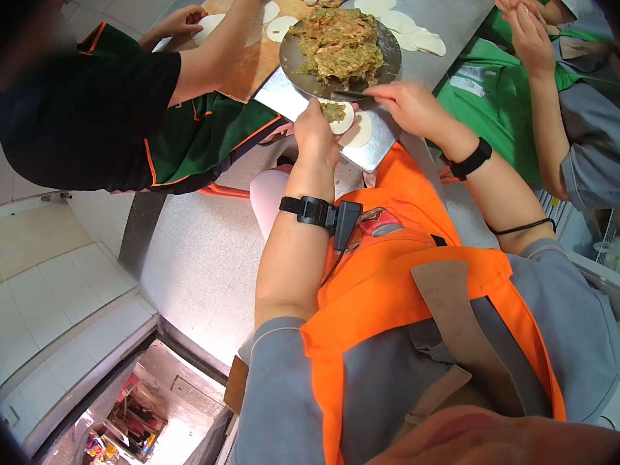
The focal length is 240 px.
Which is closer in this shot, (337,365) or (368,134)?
(337,365)

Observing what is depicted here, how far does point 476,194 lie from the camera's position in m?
0.287

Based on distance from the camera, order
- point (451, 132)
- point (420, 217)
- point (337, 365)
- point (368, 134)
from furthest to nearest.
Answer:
1. point (420, 217)
2. point (368, 134)
3. point (451, 132)
4. point (337, 365)

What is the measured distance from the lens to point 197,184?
569mm

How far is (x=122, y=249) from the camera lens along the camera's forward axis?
1.276m

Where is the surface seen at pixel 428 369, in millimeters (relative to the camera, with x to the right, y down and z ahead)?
(95, 110, 151)

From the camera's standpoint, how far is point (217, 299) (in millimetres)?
1243

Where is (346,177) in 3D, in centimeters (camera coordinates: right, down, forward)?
(16.1, -24.4, 103.3)

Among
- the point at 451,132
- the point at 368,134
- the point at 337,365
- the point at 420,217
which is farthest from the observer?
the point at 420,217

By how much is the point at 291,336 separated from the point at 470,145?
337mm

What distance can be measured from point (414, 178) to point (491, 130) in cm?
23.1

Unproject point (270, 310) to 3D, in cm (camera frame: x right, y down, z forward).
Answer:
(-5.3, 10.2, 29.7)

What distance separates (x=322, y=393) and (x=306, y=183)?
253 millimetres

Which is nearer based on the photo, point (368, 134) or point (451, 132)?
point (451, 132)

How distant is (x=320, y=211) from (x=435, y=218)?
1.011ft

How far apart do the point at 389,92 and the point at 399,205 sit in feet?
0.871

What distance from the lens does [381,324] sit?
20.7 centimetres

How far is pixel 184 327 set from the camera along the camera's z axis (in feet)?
4.296

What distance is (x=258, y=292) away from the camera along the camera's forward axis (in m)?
0.320

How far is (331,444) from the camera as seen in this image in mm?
128

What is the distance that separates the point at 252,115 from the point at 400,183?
37.1 centimetres

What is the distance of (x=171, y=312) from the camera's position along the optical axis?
1.306 metres
